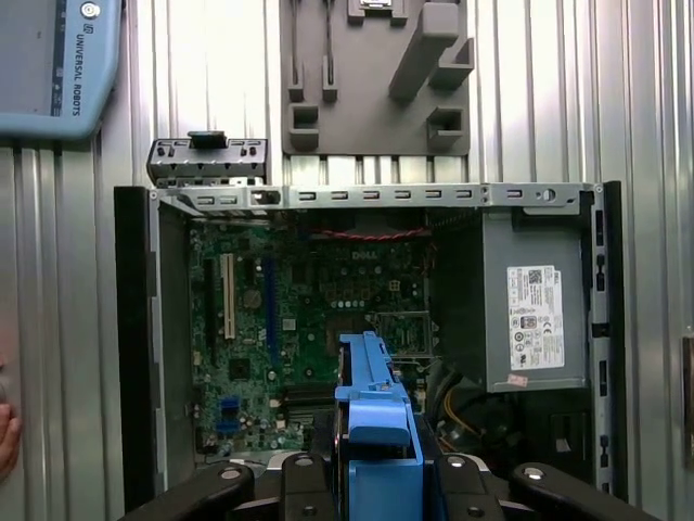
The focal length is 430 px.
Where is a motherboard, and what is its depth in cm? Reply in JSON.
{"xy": [275, 293], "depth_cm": 44.4}
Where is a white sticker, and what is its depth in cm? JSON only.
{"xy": [536, 319], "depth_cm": 32.2}
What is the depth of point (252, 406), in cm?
44.2
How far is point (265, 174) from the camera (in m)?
0.334
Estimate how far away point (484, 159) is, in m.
0.485
